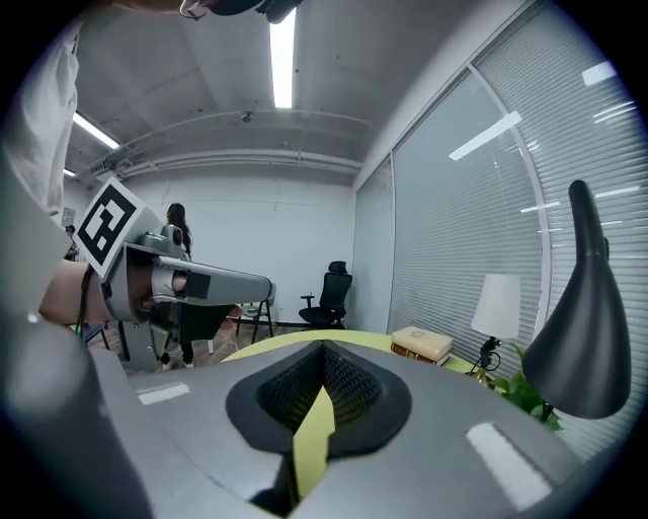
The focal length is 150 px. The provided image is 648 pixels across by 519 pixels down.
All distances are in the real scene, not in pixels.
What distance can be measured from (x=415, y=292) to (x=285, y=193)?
2.560 metres

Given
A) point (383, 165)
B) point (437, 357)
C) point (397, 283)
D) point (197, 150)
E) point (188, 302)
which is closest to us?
point (188, 302)

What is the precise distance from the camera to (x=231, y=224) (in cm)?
244.0

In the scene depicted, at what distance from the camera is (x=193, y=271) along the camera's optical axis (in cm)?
10.1

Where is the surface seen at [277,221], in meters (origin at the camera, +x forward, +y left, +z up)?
(2.555, 0.792, 0.703)

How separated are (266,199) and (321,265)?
1.544m

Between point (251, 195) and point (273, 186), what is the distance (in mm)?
441

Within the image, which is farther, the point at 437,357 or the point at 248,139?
the point at 248,139

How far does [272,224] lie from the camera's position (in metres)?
2.542

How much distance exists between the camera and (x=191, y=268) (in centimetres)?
10.1

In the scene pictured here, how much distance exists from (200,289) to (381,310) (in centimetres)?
159.9

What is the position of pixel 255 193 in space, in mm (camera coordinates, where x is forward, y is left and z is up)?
(2517, 1235, 1254)

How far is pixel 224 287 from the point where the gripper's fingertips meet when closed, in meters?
0.083

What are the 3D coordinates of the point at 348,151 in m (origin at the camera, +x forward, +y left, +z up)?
(2.513, -0.487, 2.097)

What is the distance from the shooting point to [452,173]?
695 millimetres

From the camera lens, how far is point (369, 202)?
1.963m

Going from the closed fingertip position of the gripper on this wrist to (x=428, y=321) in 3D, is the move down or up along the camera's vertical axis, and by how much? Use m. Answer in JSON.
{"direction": "down", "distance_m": 0.341}

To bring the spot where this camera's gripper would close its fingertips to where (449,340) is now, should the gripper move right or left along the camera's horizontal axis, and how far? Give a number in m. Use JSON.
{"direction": "right", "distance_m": 0.531}

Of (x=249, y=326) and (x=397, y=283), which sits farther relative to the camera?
(x=249, y=326)

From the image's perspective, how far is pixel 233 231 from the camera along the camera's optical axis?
2.444m

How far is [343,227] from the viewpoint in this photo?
2.664 metres

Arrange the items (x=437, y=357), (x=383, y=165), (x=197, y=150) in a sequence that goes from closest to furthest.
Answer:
(x=437, y=357), (x=383, y=165), (x=197, y=150)

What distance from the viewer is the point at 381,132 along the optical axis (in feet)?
5.083

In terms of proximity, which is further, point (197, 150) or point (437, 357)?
point (197, 150)

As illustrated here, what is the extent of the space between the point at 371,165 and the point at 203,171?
125.11 inches

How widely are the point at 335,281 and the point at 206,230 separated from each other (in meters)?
2.488

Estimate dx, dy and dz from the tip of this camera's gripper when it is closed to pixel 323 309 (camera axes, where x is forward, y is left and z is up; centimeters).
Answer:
(218.4, -1.1, -68.8)
